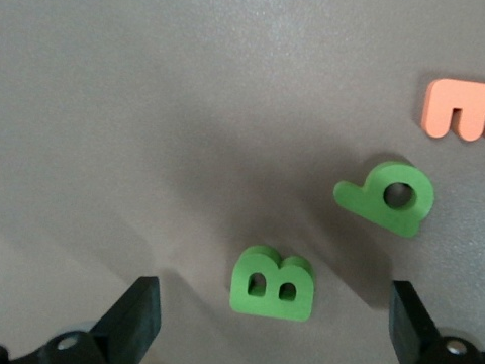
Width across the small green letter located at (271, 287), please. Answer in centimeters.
Around 3.1 cm

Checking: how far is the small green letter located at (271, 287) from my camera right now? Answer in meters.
Around 0.148 m

